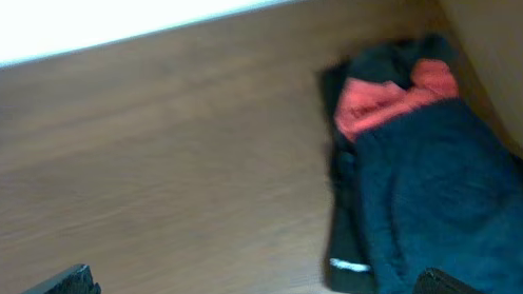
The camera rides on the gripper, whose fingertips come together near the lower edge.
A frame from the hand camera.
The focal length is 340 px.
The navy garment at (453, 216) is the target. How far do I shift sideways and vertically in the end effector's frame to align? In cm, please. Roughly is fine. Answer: right by 25, down by 17
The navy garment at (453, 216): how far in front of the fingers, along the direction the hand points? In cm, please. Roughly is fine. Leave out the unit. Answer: 29
